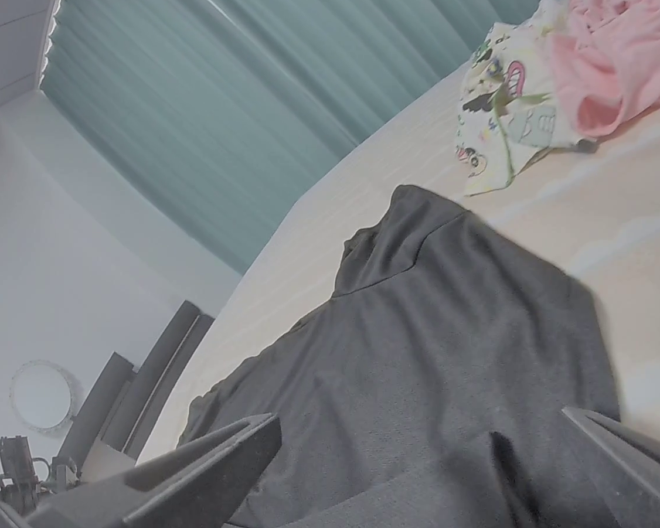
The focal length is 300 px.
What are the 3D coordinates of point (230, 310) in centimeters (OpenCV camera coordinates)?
(-30.4, 13.8, 93.0)

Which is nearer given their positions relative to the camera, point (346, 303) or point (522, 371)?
point (522, 371)

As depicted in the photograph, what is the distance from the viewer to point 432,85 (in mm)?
1319

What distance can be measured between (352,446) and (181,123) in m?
2.245

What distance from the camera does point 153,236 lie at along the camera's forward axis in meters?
2.353

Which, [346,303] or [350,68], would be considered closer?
[346,303]

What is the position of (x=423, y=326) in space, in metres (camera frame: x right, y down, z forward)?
(0.060, 0.042, 0.191)

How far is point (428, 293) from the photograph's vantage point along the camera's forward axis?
8.17 inches

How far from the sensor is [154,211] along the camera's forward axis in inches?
94.49

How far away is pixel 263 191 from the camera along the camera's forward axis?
2153 millimetres

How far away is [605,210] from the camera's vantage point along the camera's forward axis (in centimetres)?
12.6

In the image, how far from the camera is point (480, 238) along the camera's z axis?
0.179 meters

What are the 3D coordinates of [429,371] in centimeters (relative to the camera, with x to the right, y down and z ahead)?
(5.5, 6.2, 16.1)

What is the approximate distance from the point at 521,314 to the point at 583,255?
0.163 feet

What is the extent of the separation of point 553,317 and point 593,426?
6.7 cm

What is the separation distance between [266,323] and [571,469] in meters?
0.473

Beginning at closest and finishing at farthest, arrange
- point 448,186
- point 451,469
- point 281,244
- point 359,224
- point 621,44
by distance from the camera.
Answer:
point 451,469, point 621,44, point 448,186, point 359,224, point 281,244

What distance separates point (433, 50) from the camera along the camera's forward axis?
1.214m

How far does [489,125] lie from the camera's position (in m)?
0.236

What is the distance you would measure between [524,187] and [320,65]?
1.602 meters

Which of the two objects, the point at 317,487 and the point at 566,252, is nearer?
the point at 566,252

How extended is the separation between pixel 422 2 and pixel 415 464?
165.3 cm

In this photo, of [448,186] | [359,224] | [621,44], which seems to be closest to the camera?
[621,44]
